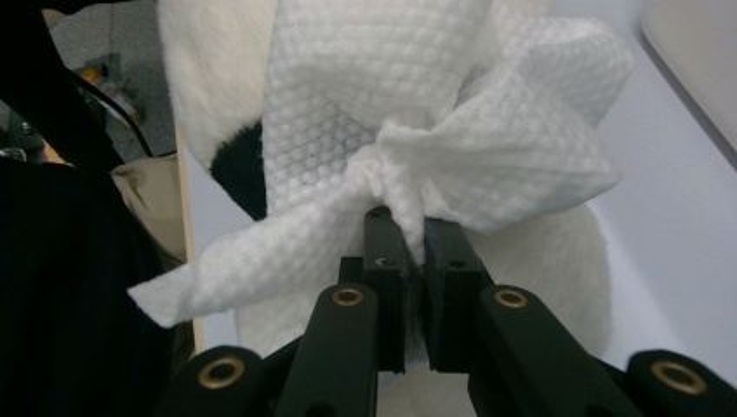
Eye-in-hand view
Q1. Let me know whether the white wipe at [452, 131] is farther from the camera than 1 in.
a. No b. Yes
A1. b.

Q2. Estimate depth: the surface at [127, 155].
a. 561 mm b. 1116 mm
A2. b.

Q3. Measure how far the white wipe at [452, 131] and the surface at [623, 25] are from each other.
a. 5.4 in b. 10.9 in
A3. b.

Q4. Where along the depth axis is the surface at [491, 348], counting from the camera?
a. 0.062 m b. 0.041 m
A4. a.

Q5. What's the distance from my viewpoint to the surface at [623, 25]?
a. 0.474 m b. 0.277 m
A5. b.

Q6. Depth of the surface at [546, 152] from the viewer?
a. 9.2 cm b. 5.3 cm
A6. a.

